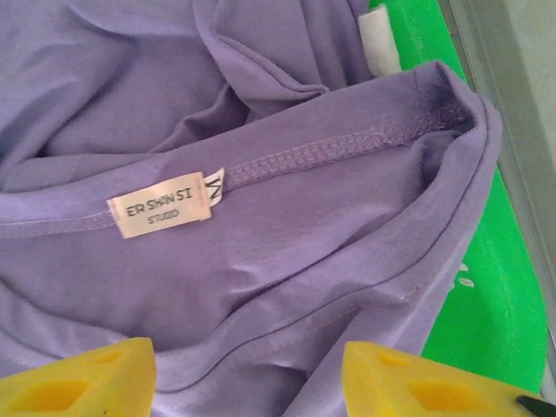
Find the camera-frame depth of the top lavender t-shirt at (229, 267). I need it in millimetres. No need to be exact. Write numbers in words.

one hundred thirty-three millimetres

